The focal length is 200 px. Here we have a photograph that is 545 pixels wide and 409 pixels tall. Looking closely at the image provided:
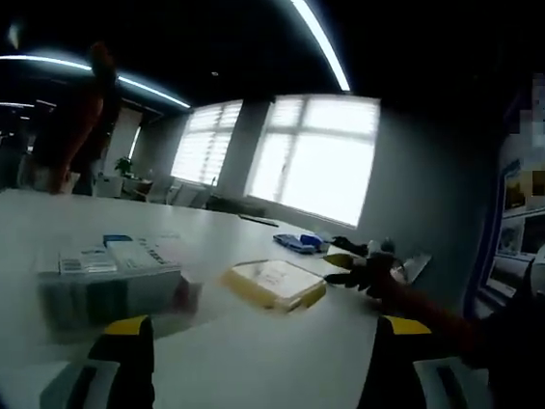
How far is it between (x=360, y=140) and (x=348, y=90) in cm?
68.2

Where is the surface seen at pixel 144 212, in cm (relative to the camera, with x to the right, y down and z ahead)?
(-55.0, 2.3, 75.3)

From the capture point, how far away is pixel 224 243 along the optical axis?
66.0cm

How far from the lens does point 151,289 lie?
197 mm

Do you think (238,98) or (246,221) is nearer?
(246,221)

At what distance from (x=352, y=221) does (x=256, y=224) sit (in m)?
1.444

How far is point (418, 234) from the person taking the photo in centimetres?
183.6

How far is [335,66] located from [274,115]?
1526 mm

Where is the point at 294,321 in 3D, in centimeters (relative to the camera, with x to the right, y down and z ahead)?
(3.6, 18.5, 28.5)

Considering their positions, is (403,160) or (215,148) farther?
(215,148)

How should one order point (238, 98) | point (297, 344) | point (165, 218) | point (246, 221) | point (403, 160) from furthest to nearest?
point (238, 98) → point (403, 160) → point (246, 221) → point (165, 218) → point (297, 344)

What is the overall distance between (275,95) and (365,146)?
1830 mm

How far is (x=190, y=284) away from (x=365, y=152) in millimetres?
2561

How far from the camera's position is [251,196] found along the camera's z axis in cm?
315.2

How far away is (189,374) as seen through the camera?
0.424 feet

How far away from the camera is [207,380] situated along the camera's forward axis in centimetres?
13.0

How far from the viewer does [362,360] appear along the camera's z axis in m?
0.201

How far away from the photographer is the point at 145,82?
3.224 metres

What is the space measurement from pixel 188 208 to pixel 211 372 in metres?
1.184

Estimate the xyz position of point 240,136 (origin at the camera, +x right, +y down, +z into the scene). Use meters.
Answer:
(-0.556, -1.212, 3.456)

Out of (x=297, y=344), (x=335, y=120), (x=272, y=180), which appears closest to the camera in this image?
(x=297, y=344)

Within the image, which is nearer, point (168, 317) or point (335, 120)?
point (168, 317)

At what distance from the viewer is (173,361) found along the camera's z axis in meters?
0.138
